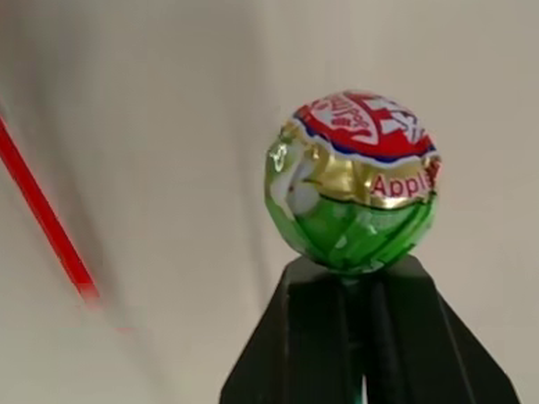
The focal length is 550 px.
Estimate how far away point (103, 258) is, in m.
0.134
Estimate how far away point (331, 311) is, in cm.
7.5
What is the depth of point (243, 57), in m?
0.146
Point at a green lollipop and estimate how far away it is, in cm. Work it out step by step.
Position in the image: (354, 200)
Endpoints: (275, 138), (431, 222)
Apparent size = √((431 − 275)² + (222 − 138)²) = 177 px
True size ≈ 2.6 cm
Distance from the camera = focal length × true size / apparent size = 550 × 2.6 / 177 = 8.1 cm
